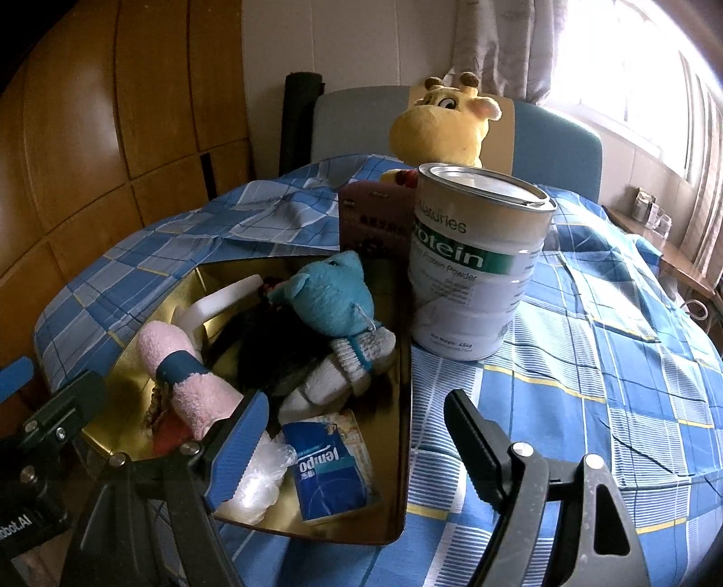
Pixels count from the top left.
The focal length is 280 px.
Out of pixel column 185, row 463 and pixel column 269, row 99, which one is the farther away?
pixel column 269, row 99
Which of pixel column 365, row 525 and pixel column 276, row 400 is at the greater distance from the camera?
pixel column 276, row 400
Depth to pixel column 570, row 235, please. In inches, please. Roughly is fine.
18 inches
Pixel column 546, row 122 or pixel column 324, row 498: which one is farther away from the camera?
pixel column 546, row 122
